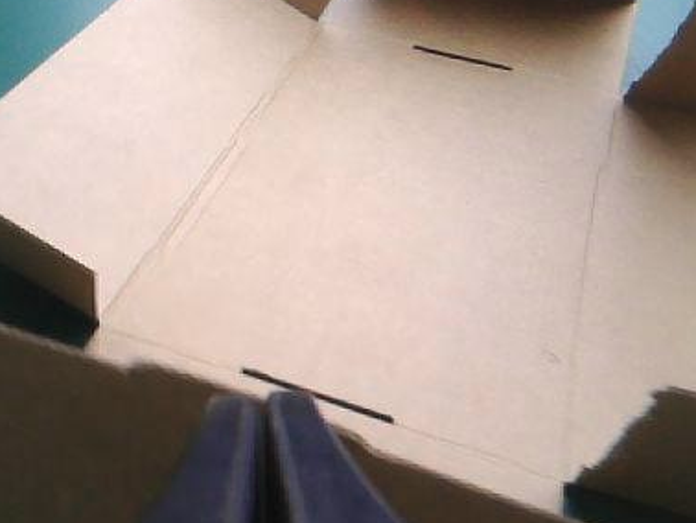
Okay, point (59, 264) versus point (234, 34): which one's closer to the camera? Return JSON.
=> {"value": "point (59, 264)"}
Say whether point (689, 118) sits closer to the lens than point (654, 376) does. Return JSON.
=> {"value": false}
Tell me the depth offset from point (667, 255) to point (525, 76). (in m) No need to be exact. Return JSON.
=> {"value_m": 0.11}
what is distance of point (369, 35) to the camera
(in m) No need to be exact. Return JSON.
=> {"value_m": 0.56}
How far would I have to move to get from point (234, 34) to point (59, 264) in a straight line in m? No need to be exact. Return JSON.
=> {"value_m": 0.22}
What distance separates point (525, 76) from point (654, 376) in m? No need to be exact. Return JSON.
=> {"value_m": 0.22}
